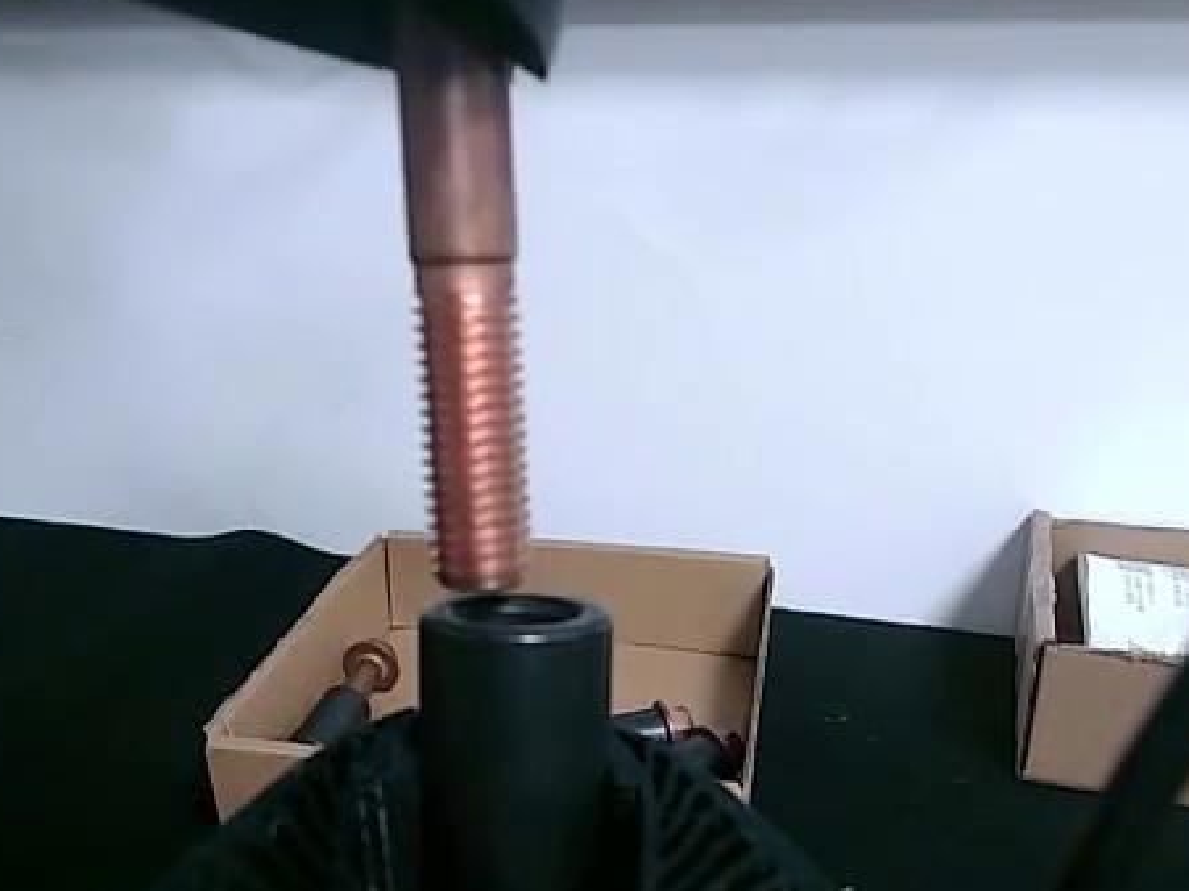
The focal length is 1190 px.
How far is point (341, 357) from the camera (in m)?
0.504
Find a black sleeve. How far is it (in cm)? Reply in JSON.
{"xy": [515, 786], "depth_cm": 11.2}
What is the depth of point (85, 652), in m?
0.491
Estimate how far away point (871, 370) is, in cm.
44.5
